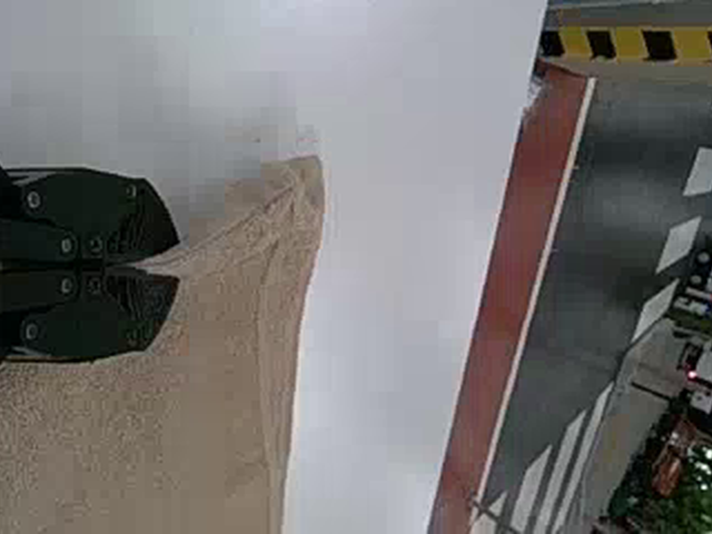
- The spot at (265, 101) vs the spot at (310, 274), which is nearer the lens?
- The spot at (265, 101).
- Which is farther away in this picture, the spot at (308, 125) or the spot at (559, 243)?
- The spot at (559, 243).
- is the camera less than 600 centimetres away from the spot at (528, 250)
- Yes.
